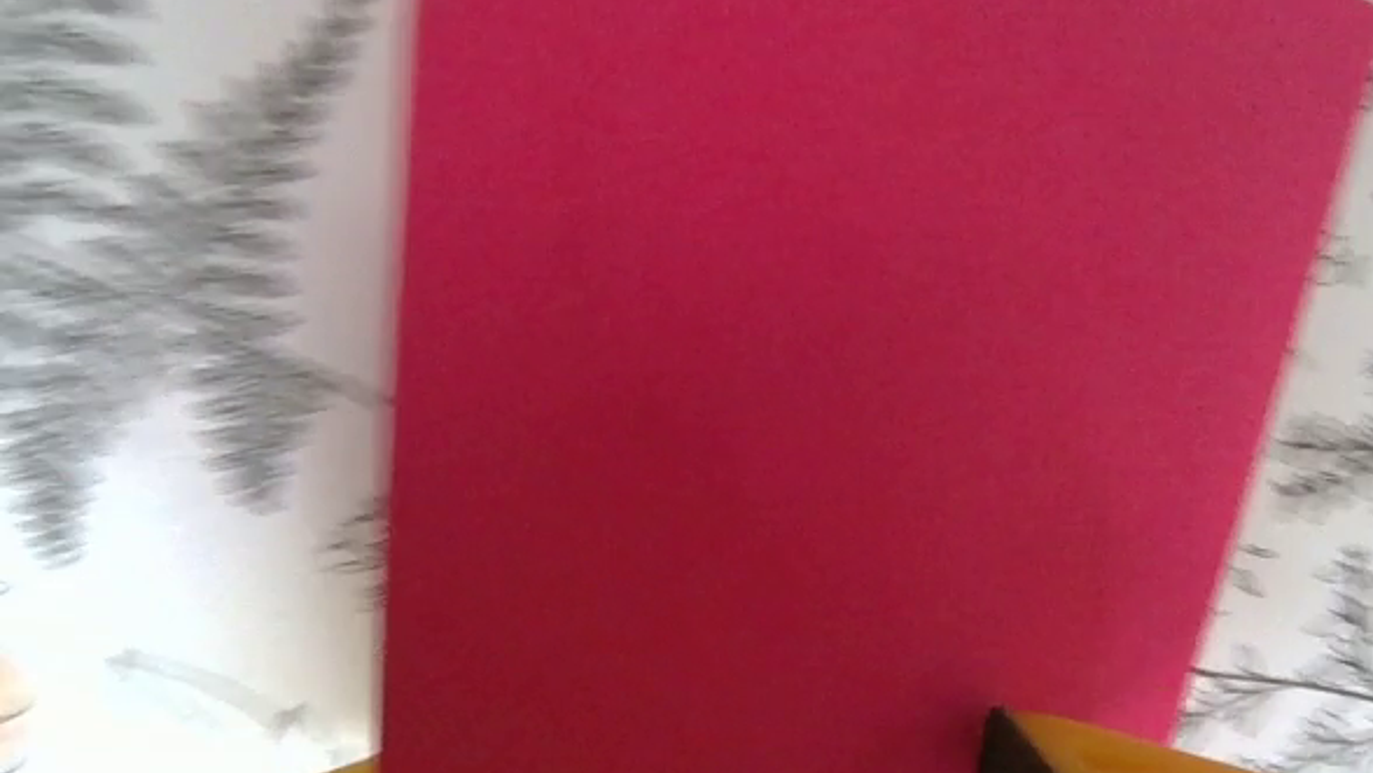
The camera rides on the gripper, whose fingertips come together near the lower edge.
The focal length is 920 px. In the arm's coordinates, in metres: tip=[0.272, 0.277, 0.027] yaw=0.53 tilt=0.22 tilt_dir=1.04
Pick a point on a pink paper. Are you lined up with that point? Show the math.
Pink paper: at (869, 199)
Going straight down, the gripper lands at: (765, 757)
Offset right in the picture ~ 0.011 m
Offset up in the picture ~ 0.055 m
Picture right, in the arm's axes = (cos(yaw), sin(yaw)) = (cos(0.53), sin(0.53)) = (0.863, 0.506)
Picture up, in the arm's axes = (-sin(yaw), cos(yaw)) = (-0.506, 0.863)
Move = offset right * picture right + offset up * picture up = 0.011 * (0.863, 0.506) + 0.055 * (-0.506, 0.863) = (-0.018, 0.053) m
Target = tip + move = (0.272, 0.277) + (-0.018, 0.053) = (0.254, 0.330) m
Length of the move = sqrt((-0.018)**2 + 0.053**2) = 0.056 m
Lined up (within 0.02 m)? 0.056 >= 0.02, so no
